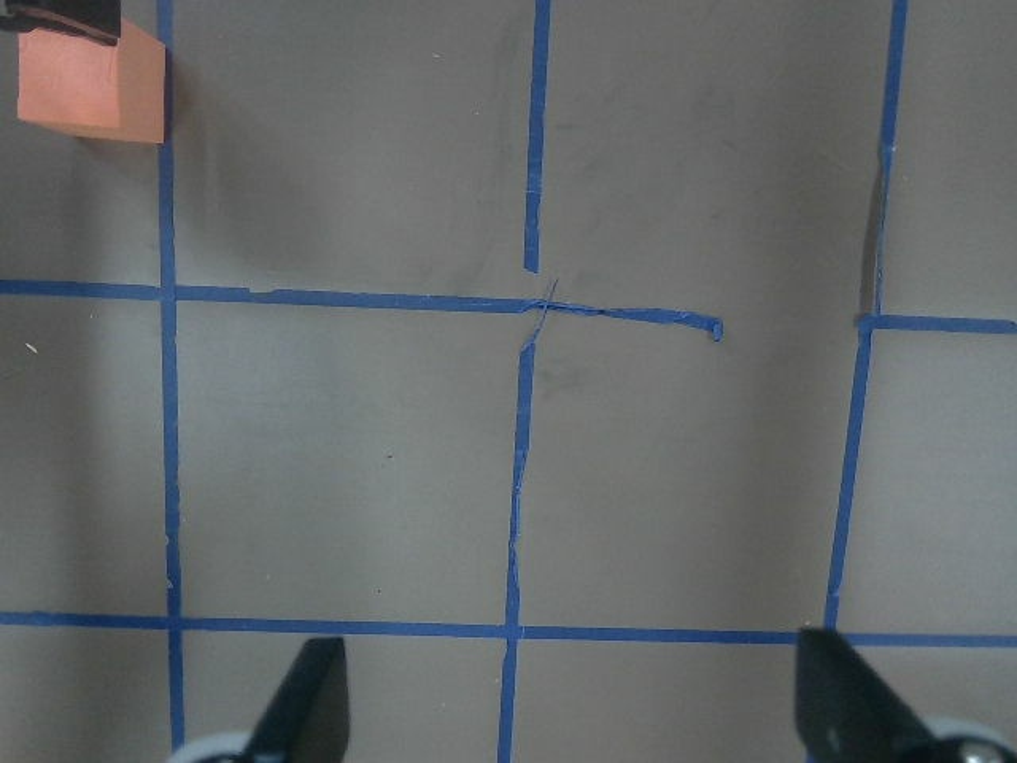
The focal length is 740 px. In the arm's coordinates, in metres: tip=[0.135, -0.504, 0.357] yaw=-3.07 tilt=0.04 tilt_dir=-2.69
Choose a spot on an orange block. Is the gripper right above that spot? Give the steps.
Orange block: pixel (86, 88)
Going straight down, the gripper lands at: (512, 421)
Offset right in the picture ≈ -0.243 m
Offset up in the picture ≈ 0.211 m
Picture right, in the arm's axes = (cos(yaw), sin(yaw)) = (cos(-3.07), sin(-3.07)) = (-0.997, -0.072)
Picture up, in the arm's axes = (-sin(yaw), cos(yaw)) = (0.072, -0.997)
Move = offset right · picture right + offset up · picture up = -0.243 · (-0.997, -0.072) + 0.211 · (0.072, -0.997) = (0.257, -0.193) m
Target = tip + move = (0.135, -0.504) + (0.257, -0.193) = (0.392, -0.697) m
Length of the move = √(0.257² + (-0.193)²) = 0.321 m
Lined up (within 0.02 m)? 0.321 ≥ 0.02, so no
